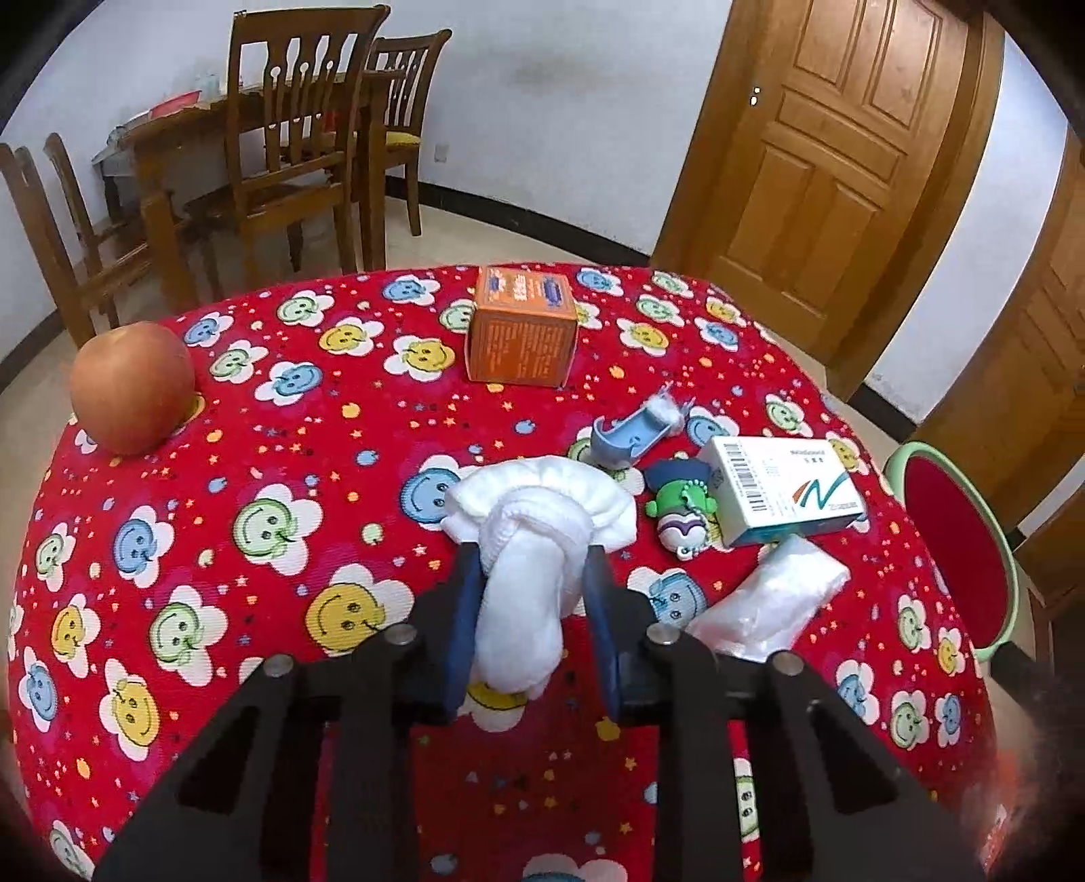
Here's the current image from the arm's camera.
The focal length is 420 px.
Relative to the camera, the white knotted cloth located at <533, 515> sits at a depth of 112mm.
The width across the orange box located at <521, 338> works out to 48mm.
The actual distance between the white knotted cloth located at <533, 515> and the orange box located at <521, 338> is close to 102mm.
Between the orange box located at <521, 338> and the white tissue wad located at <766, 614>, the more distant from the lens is the orange box.
